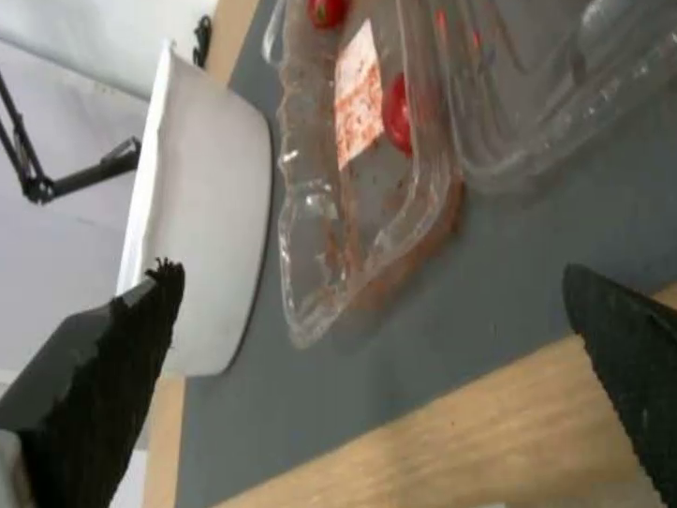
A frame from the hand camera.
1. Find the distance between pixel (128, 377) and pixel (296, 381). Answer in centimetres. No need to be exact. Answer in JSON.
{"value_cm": 18}
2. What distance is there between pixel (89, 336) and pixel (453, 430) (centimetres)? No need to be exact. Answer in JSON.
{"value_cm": 12}
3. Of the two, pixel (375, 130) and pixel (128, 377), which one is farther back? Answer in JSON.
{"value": "pixel (375, 130)"}
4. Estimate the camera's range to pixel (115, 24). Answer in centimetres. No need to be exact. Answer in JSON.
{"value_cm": 85}
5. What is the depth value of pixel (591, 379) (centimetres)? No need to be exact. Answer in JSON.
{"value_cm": 12}
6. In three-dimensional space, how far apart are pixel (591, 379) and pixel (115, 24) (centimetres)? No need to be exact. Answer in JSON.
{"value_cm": 94}
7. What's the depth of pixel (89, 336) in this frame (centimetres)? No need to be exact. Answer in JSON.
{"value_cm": 9}
